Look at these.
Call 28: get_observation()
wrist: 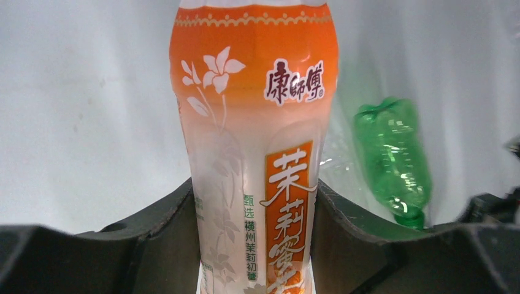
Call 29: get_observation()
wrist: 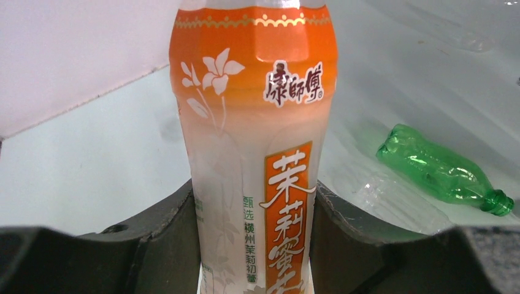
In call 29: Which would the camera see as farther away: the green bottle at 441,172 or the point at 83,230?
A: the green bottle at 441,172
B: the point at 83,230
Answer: B: the point at 83,230
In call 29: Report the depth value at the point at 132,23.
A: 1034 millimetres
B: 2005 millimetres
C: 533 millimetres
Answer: C: 533 millimetres
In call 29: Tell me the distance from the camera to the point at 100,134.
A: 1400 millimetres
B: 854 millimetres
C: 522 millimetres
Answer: C: 522 millimetres
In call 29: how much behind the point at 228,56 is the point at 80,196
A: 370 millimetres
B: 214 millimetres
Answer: A: 370 millimetres
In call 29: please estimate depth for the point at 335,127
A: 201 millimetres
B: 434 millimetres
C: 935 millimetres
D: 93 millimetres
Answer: B: 434 millimetres
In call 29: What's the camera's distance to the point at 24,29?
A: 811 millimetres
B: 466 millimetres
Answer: B: 466 millimetres
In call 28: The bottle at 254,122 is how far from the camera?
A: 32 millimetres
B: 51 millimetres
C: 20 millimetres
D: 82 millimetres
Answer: D: 82 millimetres
